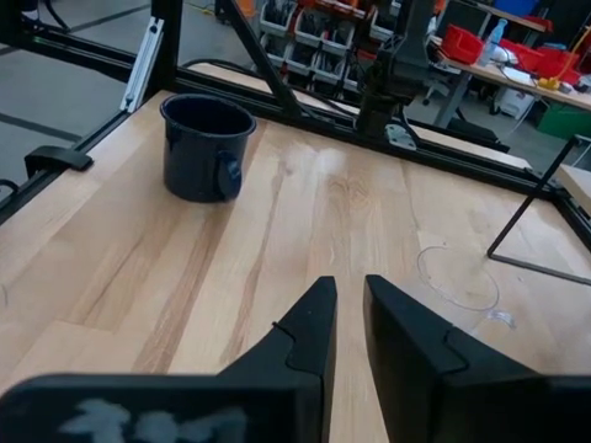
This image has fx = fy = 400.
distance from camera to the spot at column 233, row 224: 17.2 inches.
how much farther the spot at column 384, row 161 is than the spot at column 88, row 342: 14.7 inches.
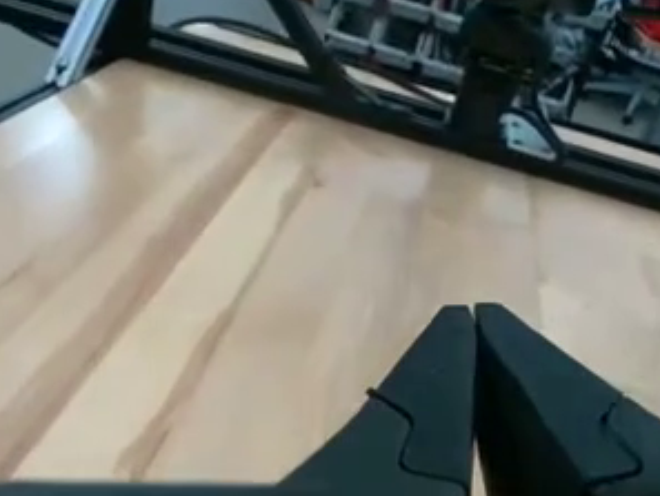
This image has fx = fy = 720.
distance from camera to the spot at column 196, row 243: 18.4 inches.
